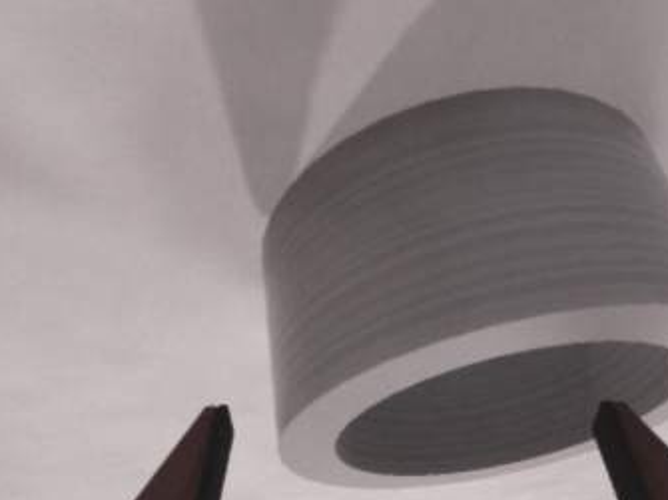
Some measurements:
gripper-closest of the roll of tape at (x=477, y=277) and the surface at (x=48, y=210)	The roll of tape
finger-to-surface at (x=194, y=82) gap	79mm
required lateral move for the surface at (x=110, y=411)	Left
